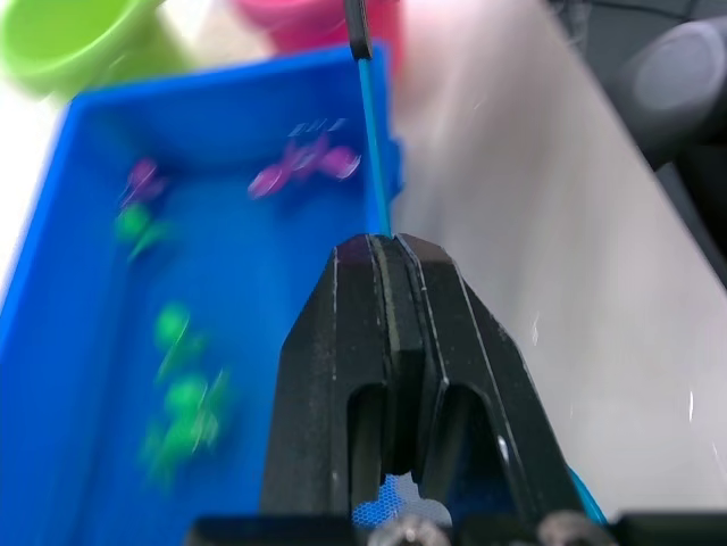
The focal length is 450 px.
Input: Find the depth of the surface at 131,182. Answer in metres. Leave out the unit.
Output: 0.280
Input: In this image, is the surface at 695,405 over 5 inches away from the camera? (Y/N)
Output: Y
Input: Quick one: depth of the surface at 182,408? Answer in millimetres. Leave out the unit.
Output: 214
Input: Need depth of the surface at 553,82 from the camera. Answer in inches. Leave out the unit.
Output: 11.5
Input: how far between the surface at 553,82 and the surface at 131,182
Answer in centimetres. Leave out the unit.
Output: 28.1
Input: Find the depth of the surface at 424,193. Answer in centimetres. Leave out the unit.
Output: 26.9
